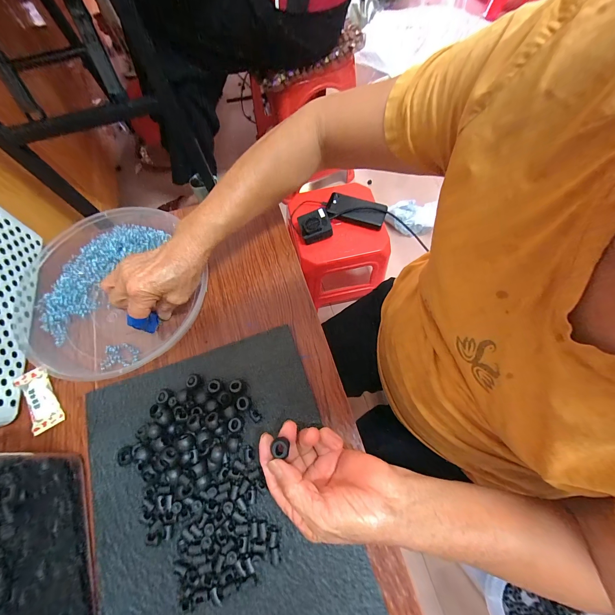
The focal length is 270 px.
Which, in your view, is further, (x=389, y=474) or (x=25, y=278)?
(x=25, y=278)

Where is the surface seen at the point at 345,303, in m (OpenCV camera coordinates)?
(0.129, -0.014, 0.910)

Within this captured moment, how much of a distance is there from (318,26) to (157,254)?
0.717 meters

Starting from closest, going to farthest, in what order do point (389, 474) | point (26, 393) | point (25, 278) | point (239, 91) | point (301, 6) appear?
1. point (389, 474)
2. point (26, 393)
3. point (25, 278)
4. point (301, 6)
5. point (239, 91)

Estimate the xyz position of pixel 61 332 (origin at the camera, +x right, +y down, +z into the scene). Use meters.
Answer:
(-0.319, 0.032, 0.345)

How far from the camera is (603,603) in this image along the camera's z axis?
20.8cm

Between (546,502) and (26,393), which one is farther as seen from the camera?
(26,393)

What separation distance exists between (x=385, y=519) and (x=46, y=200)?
969 mm

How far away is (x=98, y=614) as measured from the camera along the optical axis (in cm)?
24.1

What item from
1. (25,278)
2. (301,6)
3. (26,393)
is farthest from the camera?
(301,6)

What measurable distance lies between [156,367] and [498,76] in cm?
40.8

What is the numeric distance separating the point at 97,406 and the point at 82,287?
0.548 feet

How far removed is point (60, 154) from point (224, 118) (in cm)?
72.6

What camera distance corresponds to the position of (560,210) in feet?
0.578

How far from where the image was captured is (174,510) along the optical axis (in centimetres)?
26.3

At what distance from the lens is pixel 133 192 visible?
1253 millimetres

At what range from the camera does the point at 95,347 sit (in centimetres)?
33.4

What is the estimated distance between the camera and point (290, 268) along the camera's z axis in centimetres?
38.1

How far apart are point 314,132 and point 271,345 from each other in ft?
0.804

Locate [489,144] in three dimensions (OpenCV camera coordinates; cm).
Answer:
(12.9, -11.6, 18.9)

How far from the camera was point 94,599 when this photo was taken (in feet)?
0.808

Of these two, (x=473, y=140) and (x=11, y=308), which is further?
(x=11, y=308)

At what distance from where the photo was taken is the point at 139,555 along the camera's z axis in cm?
25.4
